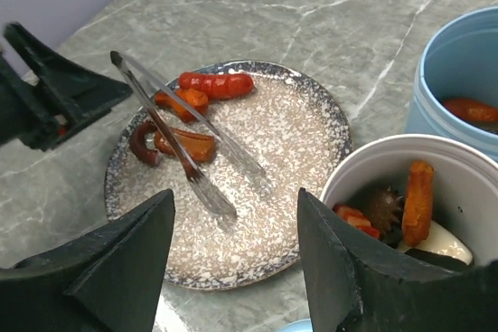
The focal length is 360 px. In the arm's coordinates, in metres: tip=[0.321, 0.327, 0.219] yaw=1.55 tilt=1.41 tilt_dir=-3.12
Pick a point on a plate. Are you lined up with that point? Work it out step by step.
Plate: pixel (253, 229)
Going straight down, the gripper lands at: (299, 286)
Error right in the picture ≈ -0.040 m
Error up in the picture ≈ 0.053 m
Picture right, in the arm's axes = (cos(yaw), sin(yaw)) = (cos(1.55), sin(1.55)) = (0.021, 1.000)
Picture up, in the arm's axes = (-sin(yaw), cos(yaw)) = (-1.000, 0.021)
Move = error right × picture right + error up × picture up = -0.040 × (0.021, 1.000) + 0.053 × (-1.000, 0.021) = (-0.054, -0.039) m
New position = tip + move = (0.321, 0.327) + (-0.054, -0.039) = (0.267, 0.288) m
Distance to move = √((-0.054)² + (-0.039)²) = 0.067 m
Lined up (within 0.02 m)? 0.067 ≥ 0.02, so no
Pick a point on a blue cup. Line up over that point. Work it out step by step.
Blue cup: pixel (455, 56)
Going straight down, the gripper lands at: (299, 286)
Error right in the picture ≈ 0.139 m
Error up in the picture ≈ 0.133 m
Picture right, in the arm's axes = (cos(yaw), sin(yaw)) = (cos(1.55), sin(1.55)) = (0.021, 1.000)
Picture up, in the arm's axes = (-sin(yaw), cos(yaw)) = (-1.000, 0.021)
Move = error right × picture right + error up × picture up = 0.139 × (0.021, 1.000) + 0.133 × (-1.000, 0.021) = (-0.130, 0.142) m
New position = tip + move = (0.321, 0.327) + (-0.130, 0.142) = (0.191, 0.469) m
Distance to move = √((-0.130)² + 0.142²) = 0.193 m
Lined up to begin with (within 0.02 m)? 0.193 ≥ 0.02, so no
